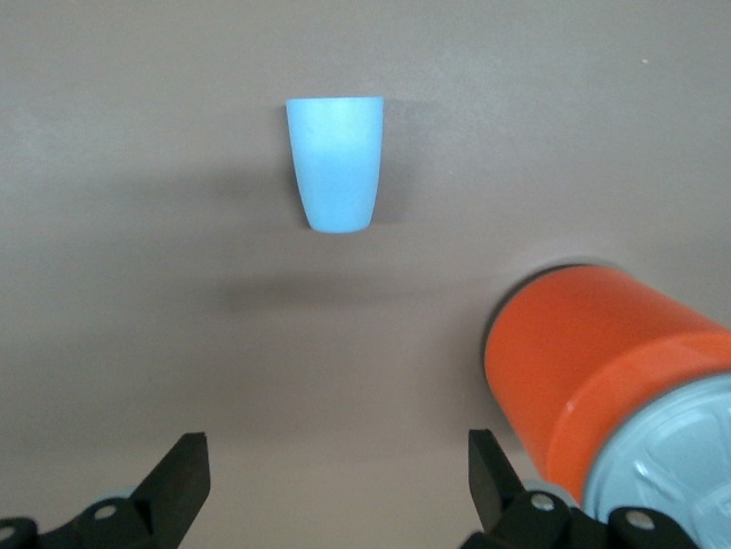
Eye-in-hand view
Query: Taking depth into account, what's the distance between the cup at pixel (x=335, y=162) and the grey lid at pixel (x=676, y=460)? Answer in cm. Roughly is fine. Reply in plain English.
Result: From the cup at pixel (x=335, y=162) to the grey lid at pixel (x=676, y=460) it is 29 cm.
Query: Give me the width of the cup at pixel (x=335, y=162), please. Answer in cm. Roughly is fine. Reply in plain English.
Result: The width of the cup at pixel (x=335, y=162) is 7 cm.
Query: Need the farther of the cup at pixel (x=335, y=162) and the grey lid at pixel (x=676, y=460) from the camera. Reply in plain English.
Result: When the cup at pixel (x=335, y=162) and the grey lid at pixel (x=676, y=460) are compared by camera distance, the farther is the cup.
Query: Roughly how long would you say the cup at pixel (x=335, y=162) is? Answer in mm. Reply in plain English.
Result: The actual length of the cup at pixel (x=335, y=162) is close to 105 mm.
